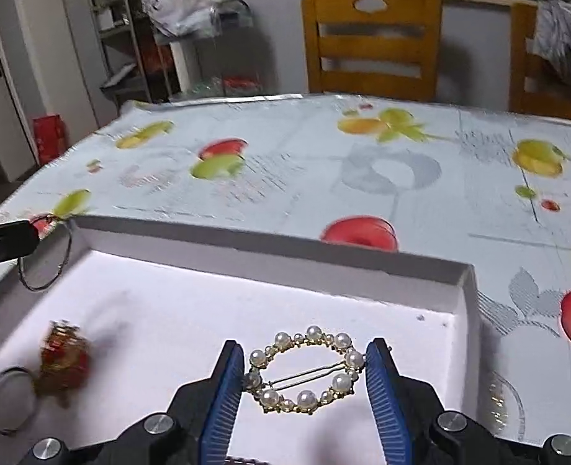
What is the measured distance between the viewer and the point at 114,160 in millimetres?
451

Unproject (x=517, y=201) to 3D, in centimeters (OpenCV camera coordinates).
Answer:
(18.9, -2.9, 27.2)

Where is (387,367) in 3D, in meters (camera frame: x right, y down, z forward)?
(0.028, 0.037, 0.100)

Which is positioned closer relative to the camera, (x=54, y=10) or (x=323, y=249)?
(x=323, y=249)

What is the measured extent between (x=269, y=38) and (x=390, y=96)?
49.0cm

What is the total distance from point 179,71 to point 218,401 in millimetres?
1579

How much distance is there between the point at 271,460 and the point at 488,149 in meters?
0.346

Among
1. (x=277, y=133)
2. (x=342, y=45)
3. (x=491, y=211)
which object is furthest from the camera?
(x=342, y=45)

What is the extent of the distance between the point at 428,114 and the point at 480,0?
0.784 meters

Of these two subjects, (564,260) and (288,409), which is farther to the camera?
(564,260)

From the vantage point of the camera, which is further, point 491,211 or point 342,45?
point 342,45

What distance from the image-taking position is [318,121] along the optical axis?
1.455 ft

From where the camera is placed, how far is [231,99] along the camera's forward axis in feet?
1.768

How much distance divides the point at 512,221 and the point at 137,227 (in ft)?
0.896

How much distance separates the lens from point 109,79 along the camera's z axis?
2286mm

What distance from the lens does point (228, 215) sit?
308mm

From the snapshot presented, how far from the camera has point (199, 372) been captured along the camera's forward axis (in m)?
0.187

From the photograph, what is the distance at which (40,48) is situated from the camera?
175.6 cm

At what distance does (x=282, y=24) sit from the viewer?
45.85 inches

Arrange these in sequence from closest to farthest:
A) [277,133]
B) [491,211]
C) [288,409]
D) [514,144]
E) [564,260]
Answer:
1. [288,409]
2. [564,260]
3. [491,211]
4. [514,144]
5. [277,133]

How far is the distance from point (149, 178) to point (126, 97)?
2.337m

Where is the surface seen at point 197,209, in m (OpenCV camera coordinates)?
(-0.076, -0.020, 0.322)

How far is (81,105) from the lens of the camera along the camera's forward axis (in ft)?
7.064
